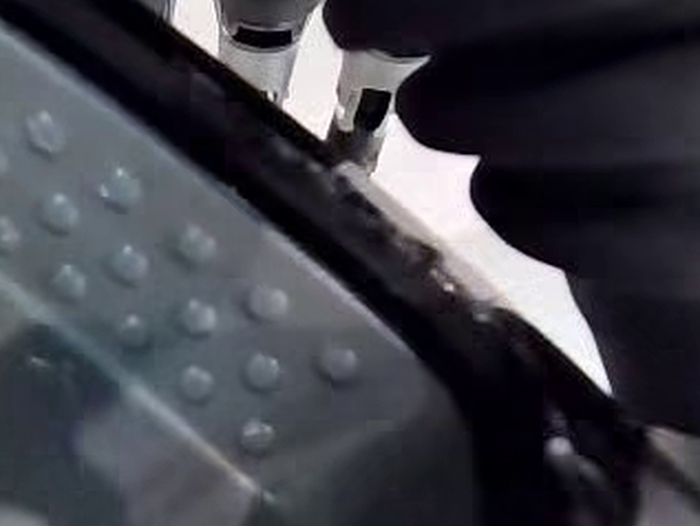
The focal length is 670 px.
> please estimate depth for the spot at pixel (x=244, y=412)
That's 8.9cm.
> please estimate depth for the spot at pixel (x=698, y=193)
That's 9.9cm.
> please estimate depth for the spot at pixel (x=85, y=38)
That's 7.7cm.
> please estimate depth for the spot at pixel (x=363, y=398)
That's 8.7cm.
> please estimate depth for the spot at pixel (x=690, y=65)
That's 8.7cm.
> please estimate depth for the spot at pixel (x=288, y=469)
That's 8.9cm.
